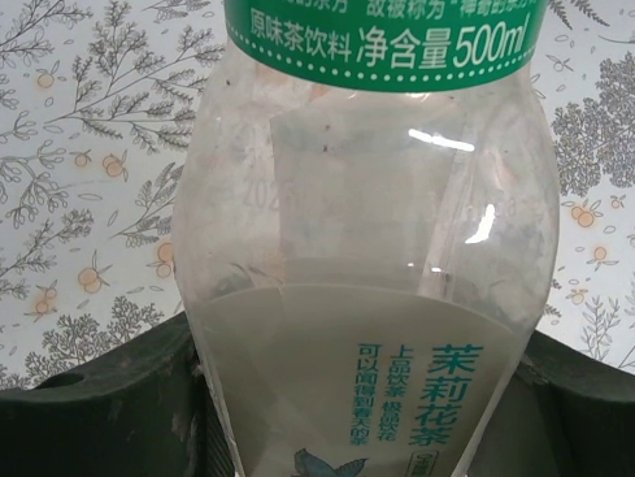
I need to know which of the point at x=555, y=303 and the point at x=394, y=278 is farther from the camera. Tell me briefly. Looks like the point at x=555, y=303.
Along the viewing direction, how far away is the point at x=395, y=202? Answer in a sentence. It's 6.4 cm away.
How far away from the viewer does the point at x=204, y=200 sit? Tell me briefly. About 7.8 cm.
